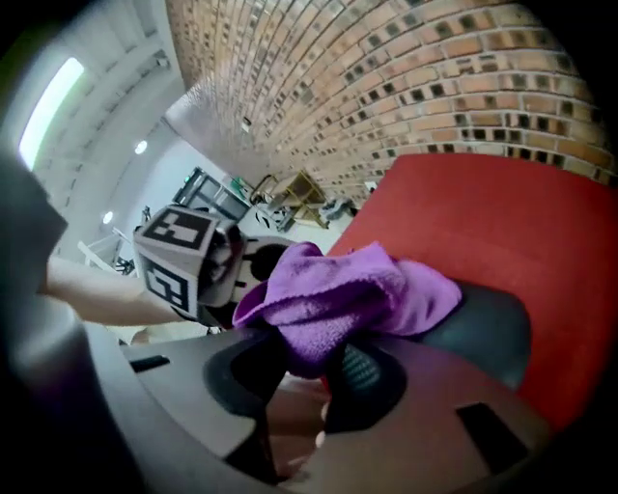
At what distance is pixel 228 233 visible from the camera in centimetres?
13.9

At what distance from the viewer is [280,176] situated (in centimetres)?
201.5

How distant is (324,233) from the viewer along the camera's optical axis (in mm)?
1747

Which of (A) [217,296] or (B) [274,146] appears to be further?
(B) [274,146]

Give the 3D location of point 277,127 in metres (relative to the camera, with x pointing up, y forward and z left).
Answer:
(0.983, 1.006, 0.248)

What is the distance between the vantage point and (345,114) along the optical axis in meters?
0.585

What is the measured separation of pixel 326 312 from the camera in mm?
82

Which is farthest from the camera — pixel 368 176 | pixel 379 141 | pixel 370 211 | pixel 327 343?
pixel 368 176

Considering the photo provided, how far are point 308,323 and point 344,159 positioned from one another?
109.2 centimetres

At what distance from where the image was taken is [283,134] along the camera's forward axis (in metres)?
1.058

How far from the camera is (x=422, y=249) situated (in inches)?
8.53

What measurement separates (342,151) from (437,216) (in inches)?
34.01

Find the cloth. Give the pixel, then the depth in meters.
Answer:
(337, 293), 0.082 meters

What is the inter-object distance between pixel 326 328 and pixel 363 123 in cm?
87.1

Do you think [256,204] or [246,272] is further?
[256,204]

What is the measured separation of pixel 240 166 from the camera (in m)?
2.924

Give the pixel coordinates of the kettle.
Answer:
(487, 333)

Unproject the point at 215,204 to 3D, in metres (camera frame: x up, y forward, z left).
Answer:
(1.470, 4.569, 3.251)

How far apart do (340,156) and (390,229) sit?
0.870 metres
